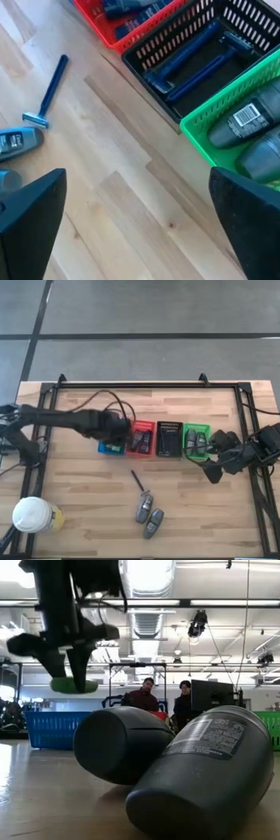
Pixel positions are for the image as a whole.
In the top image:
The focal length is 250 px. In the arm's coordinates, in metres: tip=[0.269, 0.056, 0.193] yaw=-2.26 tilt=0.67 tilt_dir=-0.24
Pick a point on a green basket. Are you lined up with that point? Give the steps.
Green basket: pixel (238, 163)
Spot straight below the gripper: (185, 192)
Error right in the picture ≈ 0.057 m
Error up in the picture ≈ 0.030 m
Picture right, in the arm's axes = (cos(yaw), sin(yaw)) = (cos(-2.26), sin(-2.26)) = (-0.636, -0.772)
Picture up, in the arm's axes = (-sin(yaw), cos(yaw)) = (0.772, -0.636)
Move = error right × picture right + error up × picture up = 0.057 × (-0.636, -0.772) + 0.030 × (0.772, -0.636) = (-0.013, -0.063) m
New position = tip + move = (0.269, 0.056) + (-0.013, -0.063) = (0.256, -0.007) m
Length of the move = √((-0.013)² + (-0.063)²) = 0.064 m
Lined up (within 0.02 m)? 0.064 ≥ 0.02, so no
